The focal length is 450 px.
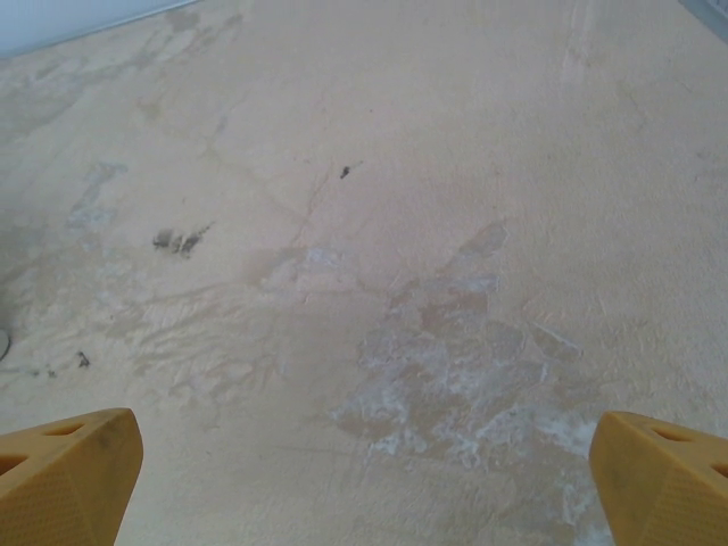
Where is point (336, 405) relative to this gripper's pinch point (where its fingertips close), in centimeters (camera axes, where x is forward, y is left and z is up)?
(8.7, 1.1, -2.1)

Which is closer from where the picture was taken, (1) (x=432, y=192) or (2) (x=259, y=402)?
(2) (x=259, y=402)

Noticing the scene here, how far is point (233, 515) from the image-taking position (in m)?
0.166

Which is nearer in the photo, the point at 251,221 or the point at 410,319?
the point at 410,319

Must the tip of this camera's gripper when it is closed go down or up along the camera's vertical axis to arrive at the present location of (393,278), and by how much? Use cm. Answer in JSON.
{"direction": "up", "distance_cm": 3.0}

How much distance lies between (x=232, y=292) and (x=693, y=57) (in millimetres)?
277

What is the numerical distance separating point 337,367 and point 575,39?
243 millimetres

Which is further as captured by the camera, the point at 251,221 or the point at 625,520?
the point at 251,221

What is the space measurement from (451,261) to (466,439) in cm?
7.8

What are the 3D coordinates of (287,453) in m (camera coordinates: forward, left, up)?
(0.175, 0.029, -0.072)

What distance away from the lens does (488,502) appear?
0.153 metres

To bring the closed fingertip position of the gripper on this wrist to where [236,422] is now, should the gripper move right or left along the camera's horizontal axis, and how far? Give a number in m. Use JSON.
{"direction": "left", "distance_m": 0.053}

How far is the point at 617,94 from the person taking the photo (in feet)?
0.785

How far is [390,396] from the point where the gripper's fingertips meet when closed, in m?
0.087

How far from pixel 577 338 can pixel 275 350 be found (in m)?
0.126

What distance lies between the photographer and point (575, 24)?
10.89 inches

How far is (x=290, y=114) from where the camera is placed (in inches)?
11.17

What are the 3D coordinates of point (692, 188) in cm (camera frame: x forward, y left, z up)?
(20.1, -15.0, 3.7)

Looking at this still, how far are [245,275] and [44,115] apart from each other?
25.2 centimetres

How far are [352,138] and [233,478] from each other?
0.186 metres

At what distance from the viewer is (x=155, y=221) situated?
25.7 centimetres

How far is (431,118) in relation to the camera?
0.842ft

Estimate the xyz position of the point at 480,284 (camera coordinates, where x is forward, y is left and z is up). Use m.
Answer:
(0.196, -0.052, -0.006)

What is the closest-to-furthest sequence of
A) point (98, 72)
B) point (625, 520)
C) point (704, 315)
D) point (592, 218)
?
point (625, 520)
point (704, 315)
point (592, 218)
point (98, 72)

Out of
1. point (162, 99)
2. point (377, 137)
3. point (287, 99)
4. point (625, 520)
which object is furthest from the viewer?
point (162, 99)

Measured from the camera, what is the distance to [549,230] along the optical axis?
0.669 ft

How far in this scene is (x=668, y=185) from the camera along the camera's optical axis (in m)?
0.204
